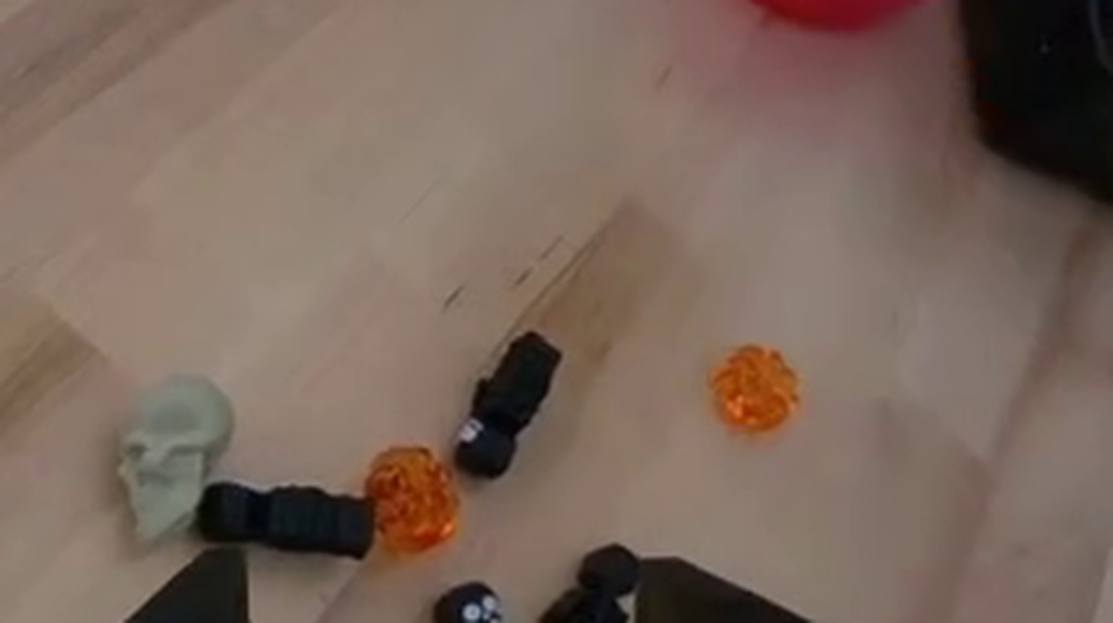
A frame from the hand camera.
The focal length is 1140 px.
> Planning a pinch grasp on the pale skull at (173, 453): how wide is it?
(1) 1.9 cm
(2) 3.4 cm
(1)
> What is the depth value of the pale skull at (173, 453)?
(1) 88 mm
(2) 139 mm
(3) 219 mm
(3)
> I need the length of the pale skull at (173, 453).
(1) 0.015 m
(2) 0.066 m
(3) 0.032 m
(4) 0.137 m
(3)
